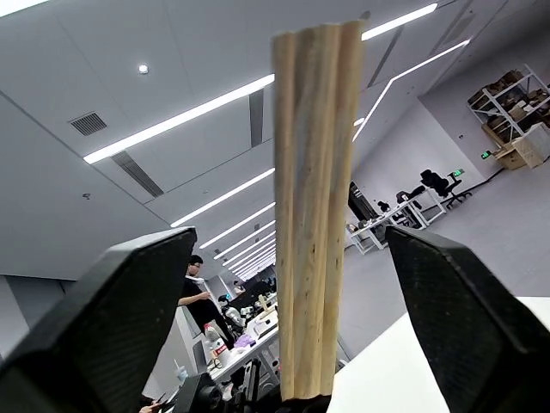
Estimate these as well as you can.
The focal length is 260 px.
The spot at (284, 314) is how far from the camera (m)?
0.124 m

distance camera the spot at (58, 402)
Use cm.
4.5 cm

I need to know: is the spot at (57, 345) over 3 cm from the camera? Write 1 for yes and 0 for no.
1

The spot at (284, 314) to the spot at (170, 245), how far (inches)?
2.6 in

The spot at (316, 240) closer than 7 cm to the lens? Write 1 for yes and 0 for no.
0

